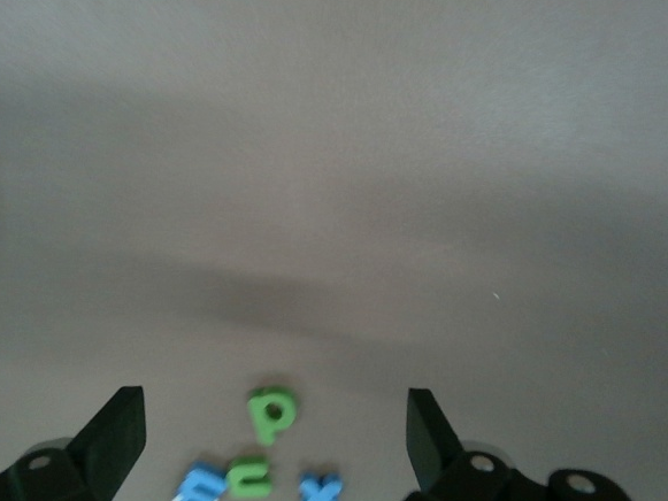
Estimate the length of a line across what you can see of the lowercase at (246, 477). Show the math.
Physical size ~ 2.7 cm
Edge pixels: (225, 479), (270, 475)
Size in pixels = sqrt((270 - 225)**2 + (479 - 475)**2) = 45 px
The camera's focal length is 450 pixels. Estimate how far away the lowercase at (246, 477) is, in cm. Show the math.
Distance = focal length * physical size / size in pixels = 450 * 2.7 / 45 = 27.0 cm
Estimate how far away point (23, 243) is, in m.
0.229
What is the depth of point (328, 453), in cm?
26.2
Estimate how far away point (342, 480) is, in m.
0.267
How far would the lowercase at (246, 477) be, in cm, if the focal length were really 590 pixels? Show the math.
Distance = focal length * physical size / size in pixels = 590 * 2.7 / 45 = 35.4 cm
